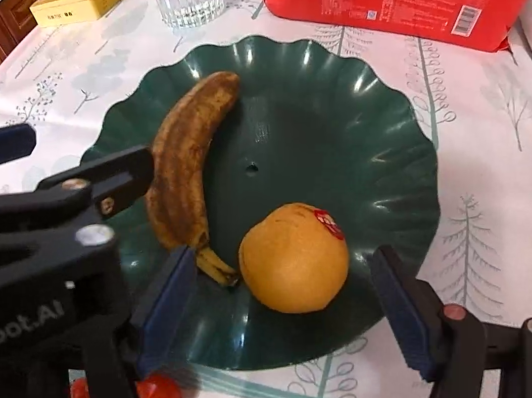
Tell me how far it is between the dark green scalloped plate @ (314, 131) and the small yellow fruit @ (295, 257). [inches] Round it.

Somewhere around 4 in.

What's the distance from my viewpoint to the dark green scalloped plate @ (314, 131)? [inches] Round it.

Somewhere near 9 in.

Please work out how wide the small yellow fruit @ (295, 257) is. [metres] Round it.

Roughly 0.05 m.

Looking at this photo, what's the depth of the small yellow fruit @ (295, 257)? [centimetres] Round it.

The depth is 13 cm.

